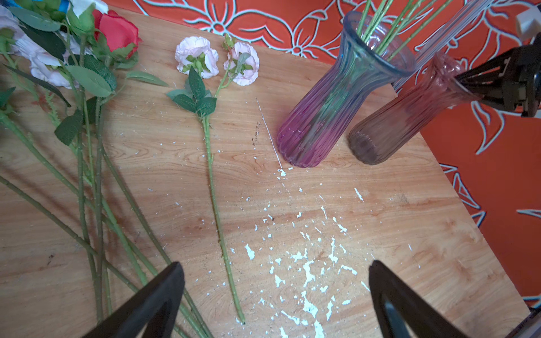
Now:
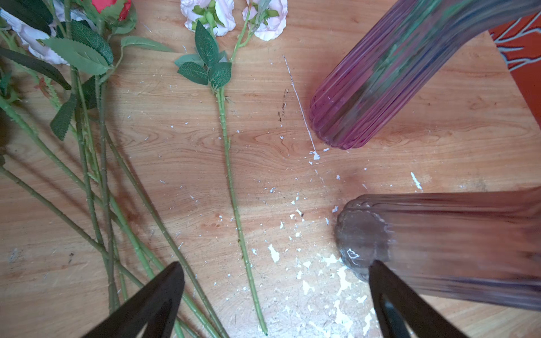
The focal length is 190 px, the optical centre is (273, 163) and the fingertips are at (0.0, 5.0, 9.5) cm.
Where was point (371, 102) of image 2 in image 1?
[320, 133]
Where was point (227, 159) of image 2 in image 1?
[210, 172]
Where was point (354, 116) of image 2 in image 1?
[309, 143]
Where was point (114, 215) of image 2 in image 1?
[104, 217]
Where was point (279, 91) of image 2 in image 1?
[252, 123]
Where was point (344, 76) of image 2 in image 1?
[300, 114]
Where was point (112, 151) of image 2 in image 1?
[105, 161]
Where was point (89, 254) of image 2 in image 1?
[70, 255]
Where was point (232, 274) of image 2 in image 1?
[213, 270]
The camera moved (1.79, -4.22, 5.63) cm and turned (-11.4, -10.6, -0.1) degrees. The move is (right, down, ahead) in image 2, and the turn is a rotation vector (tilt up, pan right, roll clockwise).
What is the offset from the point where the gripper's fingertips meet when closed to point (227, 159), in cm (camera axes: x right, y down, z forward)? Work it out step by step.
Match in image 1: (210, 172)
Lens distortion: small
With the camera's turn undone = (210, 172) rotated by (11.4, 10.6, 0.1) degrees = (247, 134)
Parallax in y = 134 - 159 = -25 px
Pixels from centre = 134 - 163 = -29 px
Depth = (focal length × move down - pixels from centre × move ahead) / parallax = (190 × (-4.22) - (-29) × 5.63) / (-25) = (-801.8 - (-163.27)) / (-25) = -638.53 / (-25) = 25.5 cm
Right of the camera = (x - centre x) × depth / focal length = (227 - 273) × 25.5 / 190 = -6.2 cm
Down from the camera = (y - centre y) × depth / focal length = (159 - 163) × 25.5 / 190 = -0.5 cm
Offset = (right, down, depth) - fingertips = (-6.2, -0.5, 25.5) - (0.0, 5.0, 9.5) = (-6.2, -5.5, 16.0) cm
Between the fingers? no
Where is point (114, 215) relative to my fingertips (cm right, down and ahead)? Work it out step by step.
Match in image 1: (104, 217)
Lens distortion: small
With the camera's turn undone = (104, 217) rotated by (11.4, 10.6, 0.1) degrees = (163, 173)
Parallax in x = 163 - 114 = 49 px
Pixels from centre = 163 - 273 = -110 px
Depth = (focal length × move right - pixels from centre × move ahead) / parallax = (190 × 1.79 - (-110) × 5.63) / 49 = (340.1 - (-619.3)) / 49 = 959.4 / 49 = 19.6 cm
Right of the camera ≈ -16.6 cm
Down from the camera ≈ 5.0 cm
Offset = (right, down, depth) - fingertips = (-16.6, 5.0, 19.6) - (0.0, 5.0, 9.5) = (-16.6, 0.0, 10.1) cm
Between the fingers? no
